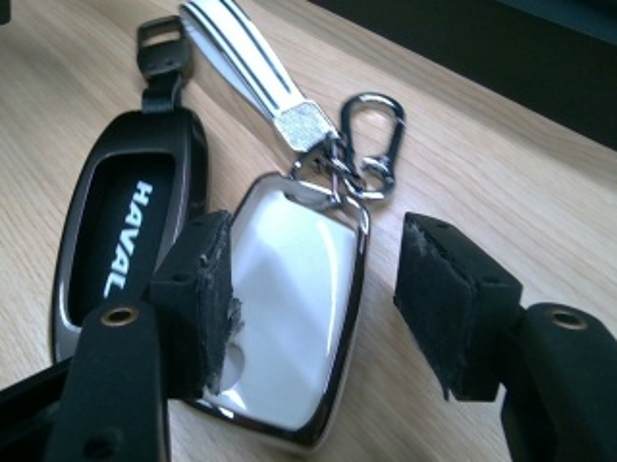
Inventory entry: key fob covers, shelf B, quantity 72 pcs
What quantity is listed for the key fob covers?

72 pcs

What's the distance to the point at 367,260 from the camera position?

Approx. 117 mm.

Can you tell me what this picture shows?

Two key fob cases, one dark with HAVAL lettering and one white with a shiny metallic rim and a strap, lie on a light wood-look surface between black gripper fingers.

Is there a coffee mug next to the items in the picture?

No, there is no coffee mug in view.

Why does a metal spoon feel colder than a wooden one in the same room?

Metal conducts heat away from your hand faster than wood does.

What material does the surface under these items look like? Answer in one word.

Wood

